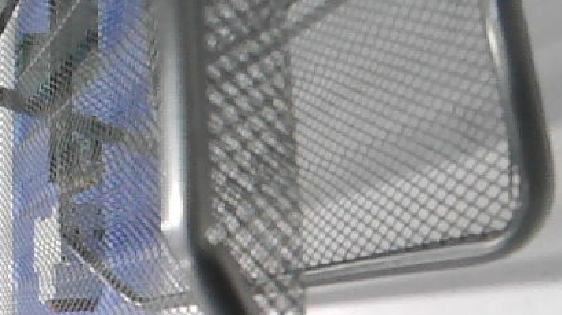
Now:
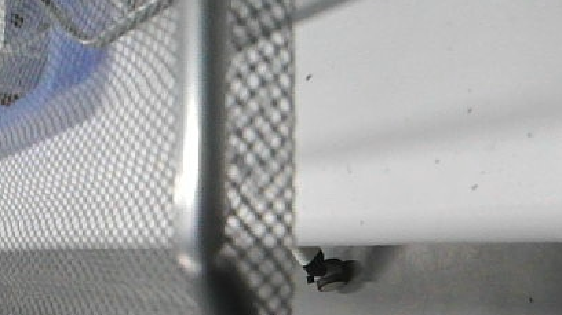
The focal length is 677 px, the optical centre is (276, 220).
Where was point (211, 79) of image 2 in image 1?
moved
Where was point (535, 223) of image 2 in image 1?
out of view
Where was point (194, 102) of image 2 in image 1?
moved
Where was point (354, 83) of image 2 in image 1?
out of view
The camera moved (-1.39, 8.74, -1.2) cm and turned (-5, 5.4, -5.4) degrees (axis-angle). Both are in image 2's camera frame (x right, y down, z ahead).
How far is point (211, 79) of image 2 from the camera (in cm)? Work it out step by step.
In image 1: it moved, so can't triangulate
Depth by eye ≈ 6.8 cm
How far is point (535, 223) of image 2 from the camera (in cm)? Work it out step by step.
In image 1: out of view, so can't triangulate
Depth by eye ≈ 18.8 cm
